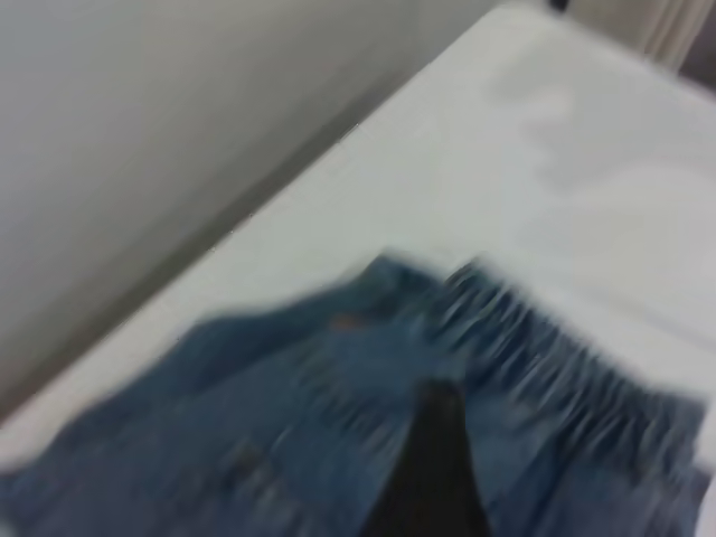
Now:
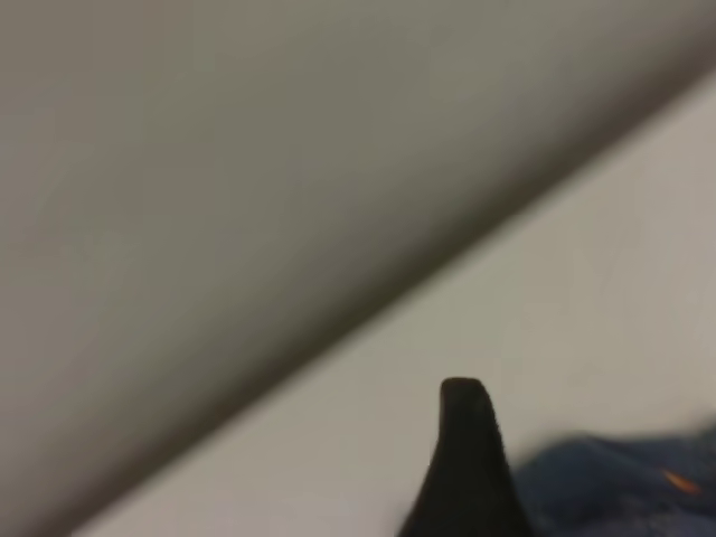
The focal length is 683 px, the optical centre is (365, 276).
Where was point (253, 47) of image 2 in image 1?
out of view
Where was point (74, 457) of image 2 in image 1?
out of view
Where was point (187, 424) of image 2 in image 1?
out of view
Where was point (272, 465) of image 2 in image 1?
out of view
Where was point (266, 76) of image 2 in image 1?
out of view
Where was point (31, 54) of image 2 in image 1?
out of view
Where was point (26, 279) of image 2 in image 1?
out of view
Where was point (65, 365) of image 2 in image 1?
out of view
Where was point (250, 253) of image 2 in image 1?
out of view
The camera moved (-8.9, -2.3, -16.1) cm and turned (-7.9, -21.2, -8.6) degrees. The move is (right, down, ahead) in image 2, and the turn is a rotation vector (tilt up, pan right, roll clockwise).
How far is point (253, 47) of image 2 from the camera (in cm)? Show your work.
Match in image 1: out of view, so can't triangulate
Depth by eye ≈ 39.1 cm
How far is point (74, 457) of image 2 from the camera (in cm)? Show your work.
Match in image 1: out of view, so can't triangulate
Depth by eye ≈ 53.9 cm
